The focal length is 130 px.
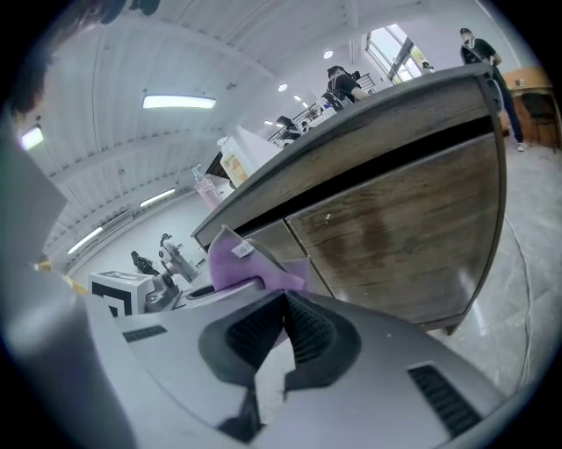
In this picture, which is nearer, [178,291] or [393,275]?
[178,291]

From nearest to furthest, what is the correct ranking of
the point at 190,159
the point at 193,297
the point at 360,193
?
the point at 193,297
the point at 360,193
the point at 190,159

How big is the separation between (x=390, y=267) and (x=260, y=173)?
0.931 feet

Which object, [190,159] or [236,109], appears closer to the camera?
[236,109]

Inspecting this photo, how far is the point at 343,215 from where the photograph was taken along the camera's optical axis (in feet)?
0.64

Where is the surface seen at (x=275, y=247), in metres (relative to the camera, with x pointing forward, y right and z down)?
(0.296, -0.019, 0.052)

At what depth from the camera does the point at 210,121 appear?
2418 mm

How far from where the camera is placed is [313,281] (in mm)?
308

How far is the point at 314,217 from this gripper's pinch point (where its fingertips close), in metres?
0.14

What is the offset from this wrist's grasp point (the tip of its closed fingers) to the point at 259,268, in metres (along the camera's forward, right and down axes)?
(0.058, -0.024, 0.004)

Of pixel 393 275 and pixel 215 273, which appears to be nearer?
pixel 215 273

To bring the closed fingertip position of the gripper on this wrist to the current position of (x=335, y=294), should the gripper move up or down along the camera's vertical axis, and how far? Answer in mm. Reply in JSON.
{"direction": "down", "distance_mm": 122}

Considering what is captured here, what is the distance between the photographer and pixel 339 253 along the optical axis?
234 millimetres

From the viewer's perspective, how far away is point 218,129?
290.8cm

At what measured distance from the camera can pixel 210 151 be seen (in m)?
3.59

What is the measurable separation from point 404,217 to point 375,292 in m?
0.19

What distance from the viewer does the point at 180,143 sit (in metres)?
2.39

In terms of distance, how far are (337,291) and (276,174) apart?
29.5 centimetres

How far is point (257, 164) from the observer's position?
123.44 inches

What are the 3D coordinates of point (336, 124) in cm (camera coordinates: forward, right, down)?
(12.9, 6.3, -11.8)

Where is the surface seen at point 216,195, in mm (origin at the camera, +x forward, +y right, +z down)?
(452, -246, -106)

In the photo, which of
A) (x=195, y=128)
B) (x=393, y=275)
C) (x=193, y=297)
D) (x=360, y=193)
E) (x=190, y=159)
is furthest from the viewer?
(x=190, y=159)

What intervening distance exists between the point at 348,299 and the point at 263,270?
261 mm

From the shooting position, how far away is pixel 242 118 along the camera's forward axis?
265.1 centimetres

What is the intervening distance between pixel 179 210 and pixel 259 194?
532.6cm

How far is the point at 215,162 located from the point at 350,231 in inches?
200.78

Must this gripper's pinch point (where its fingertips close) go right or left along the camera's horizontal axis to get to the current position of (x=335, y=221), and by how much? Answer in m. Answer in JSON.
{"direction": "right", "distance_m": 0.090}
